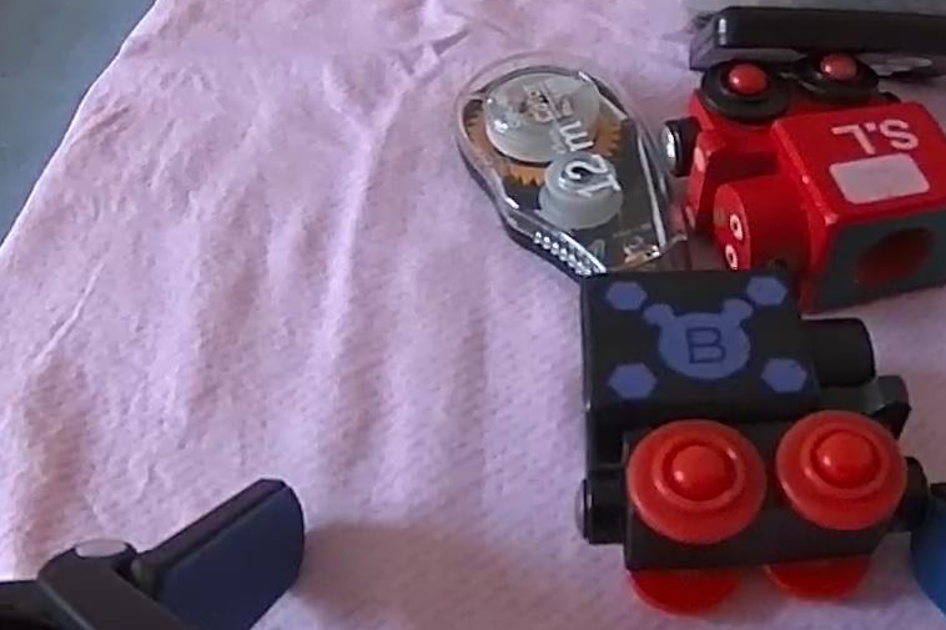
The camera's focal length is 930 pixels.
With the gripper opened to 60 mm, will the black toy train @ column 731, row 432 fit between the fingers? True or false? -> true
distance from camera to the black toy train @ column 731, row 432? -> 124 mm
